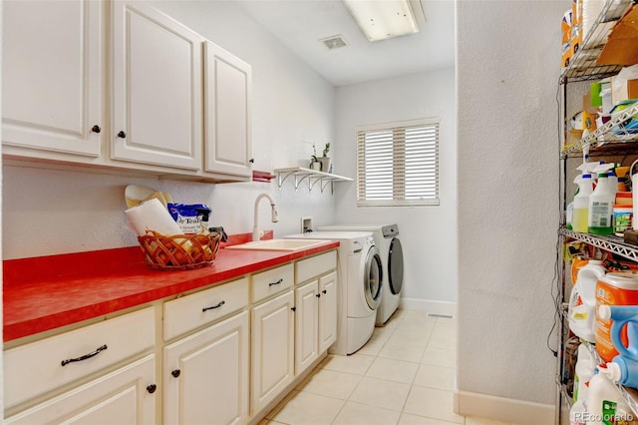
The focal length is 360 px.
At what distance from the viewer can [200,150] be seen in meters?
1.88

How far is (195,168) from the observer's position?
72.8 inches

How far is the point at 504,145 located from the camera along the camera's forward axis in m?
1.91

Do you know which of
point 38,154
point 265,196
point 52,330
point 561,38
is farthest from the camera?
point 265,196

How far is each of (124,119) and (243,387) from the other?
50.4 inches

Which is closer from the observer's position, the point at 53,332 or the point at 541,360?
the point at 53,332

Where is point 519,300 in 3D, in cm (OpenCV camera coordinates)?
(105, 46, 188)

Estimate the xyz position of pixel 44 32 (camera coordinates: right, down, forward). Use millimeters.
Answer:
(-911, -597, 1195)

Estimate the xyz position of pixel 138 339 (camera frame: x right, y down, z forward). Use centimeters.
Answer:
(-58, 41, 116)

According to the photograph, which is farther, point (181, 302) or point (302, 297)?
point (302, 297)

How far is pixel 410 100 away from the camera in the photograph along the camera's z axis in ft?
12.9

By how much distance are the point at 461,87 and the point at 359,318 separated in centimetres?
179

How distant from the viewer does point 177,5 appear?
2084 millimetres

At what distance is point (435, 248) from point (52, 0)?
3538mm

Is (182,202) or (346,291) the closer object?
(182,202)

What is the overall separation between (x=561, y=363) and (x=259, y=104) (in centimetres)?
253

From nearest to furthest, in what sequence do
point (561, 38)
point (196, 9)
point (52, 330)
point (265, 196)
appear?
point (52, 330), point (561, 38), point (196, 9), point (265, 196)

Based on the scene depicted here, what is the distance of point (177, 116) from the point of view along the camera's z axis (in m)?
1.73

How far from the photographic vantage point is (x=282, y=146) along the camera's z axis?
3.20 m

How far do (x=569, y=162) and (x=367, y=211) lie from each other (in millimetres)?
2467

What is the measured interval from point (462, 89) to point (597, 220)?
41.7 inches

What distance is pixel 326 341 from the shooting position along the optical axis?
2.54 m

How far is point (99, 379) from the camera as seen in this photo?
104cm
